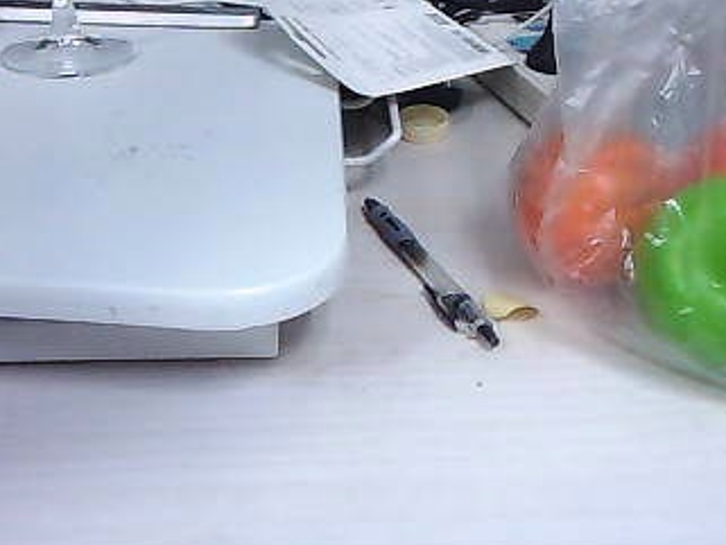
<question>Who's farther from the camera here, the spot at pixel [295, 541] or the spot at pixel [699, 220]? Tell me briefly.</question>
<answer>The spot at pixel [699, 220].</answer>
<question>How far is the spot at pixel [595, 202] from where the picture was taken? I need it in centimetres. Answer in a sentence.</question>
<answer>The camera is 44 centimeters from the spot at pixel [595, 202].</answer>
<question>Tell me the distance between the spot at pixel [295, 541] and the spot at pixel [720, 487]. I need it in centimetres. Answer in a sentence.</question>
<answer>That's roughly 16 centimeters.</answer>
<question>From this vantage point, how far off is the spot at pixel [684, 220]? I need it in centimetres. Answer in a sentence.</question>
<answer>That's 41 centimeters.</answer>
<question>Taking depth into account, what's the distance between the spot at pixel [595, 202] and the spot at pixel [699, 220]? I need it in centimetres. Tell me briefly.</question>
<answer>Straight line: 5 centimeters.</answer>
